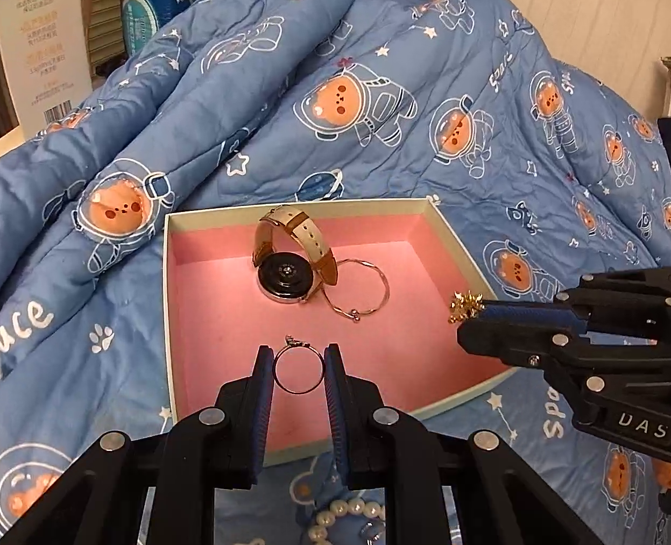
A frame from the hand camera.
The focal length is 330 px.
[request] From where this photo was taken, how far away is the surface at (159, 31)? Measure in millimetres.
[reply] Roughly 241 mm from the viewpoint.
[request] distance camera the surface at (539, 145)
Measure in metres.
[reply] It's 0.385 m away.
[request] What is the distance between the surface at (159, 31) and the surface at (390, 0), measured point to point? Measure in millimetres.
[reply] Looks like 261 mm.
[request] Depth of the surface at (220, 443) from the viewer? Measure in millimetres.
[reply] It's about 70 mm away.
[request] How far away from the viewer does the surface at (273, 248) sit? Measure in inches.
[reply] The depth is 9.4 in.
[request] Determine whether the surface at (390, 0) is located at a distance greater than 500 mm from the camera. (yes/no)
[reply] No.
